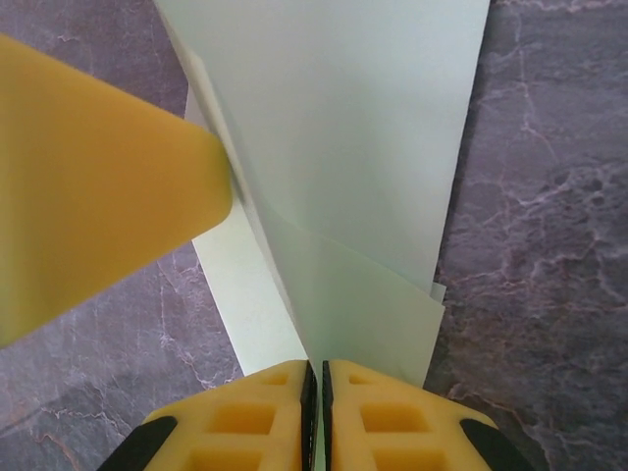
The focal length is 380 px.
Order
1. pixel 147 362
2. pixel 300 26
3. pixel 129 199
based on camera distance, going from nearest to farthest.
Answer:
pixel 129 199
pixel 300 26
pixel 147 362

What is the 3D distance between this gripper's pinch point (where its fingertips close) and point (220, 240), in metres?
0.052

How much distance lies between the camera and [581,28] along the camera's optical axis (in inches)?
2.64

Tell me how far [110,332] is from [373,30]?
0.154 meters

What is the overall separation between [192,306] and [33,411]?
16.1 centimetres

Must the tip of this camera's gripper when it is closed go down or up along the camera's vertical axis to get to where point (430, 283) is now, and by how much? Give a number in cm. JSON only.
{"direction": "up", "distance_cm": 2.4}

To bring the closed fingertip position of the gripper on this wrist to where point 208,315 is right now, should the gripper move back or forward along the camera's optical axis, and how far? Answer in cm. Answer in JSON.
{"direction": "forward", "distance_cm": 3.2}

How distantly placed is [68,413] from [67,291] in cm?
19.0

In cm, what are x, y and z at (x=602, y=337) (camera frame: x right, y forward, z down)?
(5.0, 6.6, 1.8)

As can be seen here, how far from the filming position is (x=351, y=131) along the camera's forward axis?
92mm

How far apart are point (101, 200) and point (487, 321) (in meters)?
0.071

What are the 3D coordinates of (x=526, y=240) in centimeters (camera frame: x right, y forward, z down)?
(4.0, 7.3, 0.2)

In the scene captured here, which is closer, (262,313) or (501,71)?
(501,71)

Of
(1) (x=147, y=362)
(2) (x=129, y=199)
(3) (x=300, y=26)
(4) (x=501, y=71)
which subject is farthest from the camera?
(1) (x=147, y=362)

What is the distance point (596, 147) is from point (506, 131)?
1.5cm

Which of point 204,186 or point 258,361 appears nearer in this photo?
point 204,186

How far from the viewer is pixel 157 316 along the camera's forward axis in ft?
0.465

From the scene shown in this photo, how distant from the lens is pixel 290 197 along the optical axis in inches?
4.10

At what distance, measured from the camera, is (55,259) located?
4.4 centimetres

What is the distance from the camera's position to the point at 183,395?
0.439 feet

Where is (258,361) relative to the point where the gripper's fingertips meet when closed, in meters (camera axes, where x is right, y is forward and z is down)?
(-0.018, 0.019, 0.003)

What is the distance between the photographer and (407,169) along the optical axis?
84 mm

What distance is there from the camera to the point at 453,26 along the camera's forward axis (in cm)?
7.8

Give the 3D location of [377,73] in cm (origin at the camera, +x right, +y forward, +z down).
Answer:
(1.4, 8.7, -3.6)

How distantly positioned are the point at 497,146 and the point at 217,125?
84 mm

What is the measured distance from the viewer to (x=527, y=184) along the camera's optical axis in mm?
72

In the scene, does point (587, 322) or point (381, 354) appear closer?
point (587, 322)
